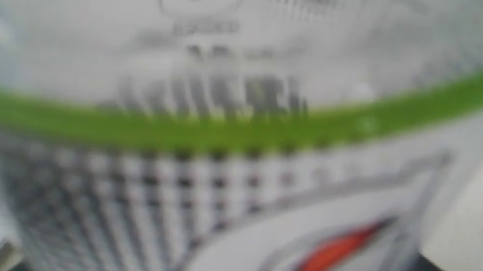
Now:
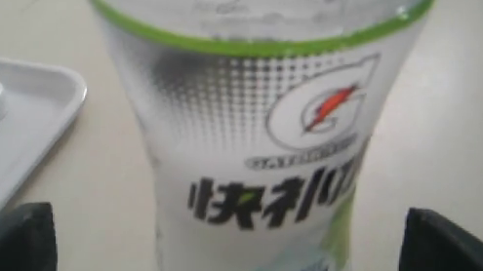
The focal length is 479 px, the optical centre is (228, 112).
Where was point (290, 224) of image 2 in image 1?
out of view
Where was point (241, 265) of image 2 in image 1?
out of view
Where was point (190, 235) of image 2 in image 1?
out of view
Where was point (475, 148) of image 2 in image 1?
out of view
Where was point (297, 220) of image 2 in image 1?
out of view
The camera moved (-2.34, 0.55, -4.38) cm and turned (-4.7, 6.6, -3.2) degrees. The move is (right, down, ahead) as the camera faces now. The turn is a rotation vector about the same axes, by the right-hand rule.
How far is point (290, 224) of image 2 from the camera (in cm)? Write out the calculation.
In image 1: out of view, so can't triangulate
Depth ~ 11.1 cm
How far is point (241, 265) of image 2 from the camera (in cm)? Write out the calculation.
In image 1: out of view, so can't triangulate
Depth ~ 12.1 cm
